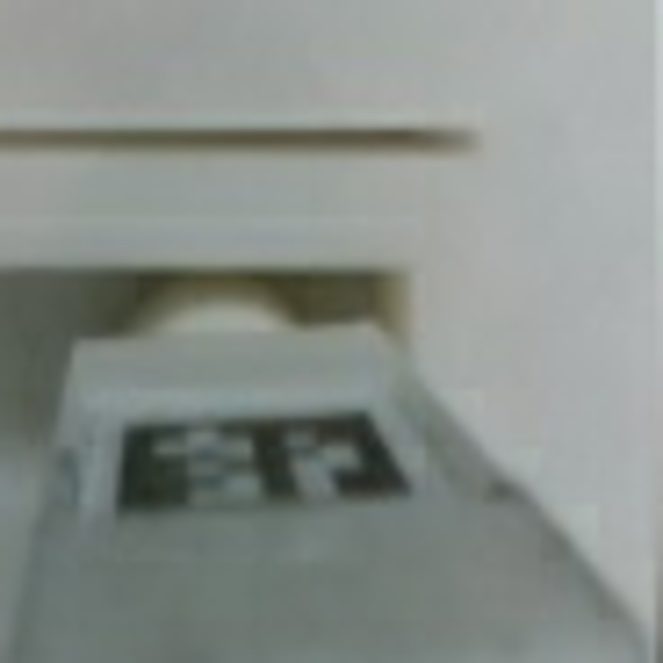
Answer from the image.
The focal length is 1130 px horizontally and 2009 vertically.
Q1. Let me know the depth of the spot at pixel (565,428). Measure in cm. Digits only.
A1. 12.0

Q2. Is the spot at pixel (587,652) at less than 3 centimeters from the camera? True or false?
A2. False.

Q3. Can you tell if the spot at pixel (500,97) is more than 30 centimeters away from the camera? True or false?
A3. False.

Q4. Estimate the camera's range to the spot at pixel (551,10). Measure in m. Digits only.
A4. 0.117

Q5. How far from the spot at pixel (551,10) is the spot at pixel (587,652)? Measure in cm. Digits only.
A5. 6.2

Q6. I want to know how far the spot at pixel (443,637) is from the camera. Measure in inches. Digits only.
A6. 2.4

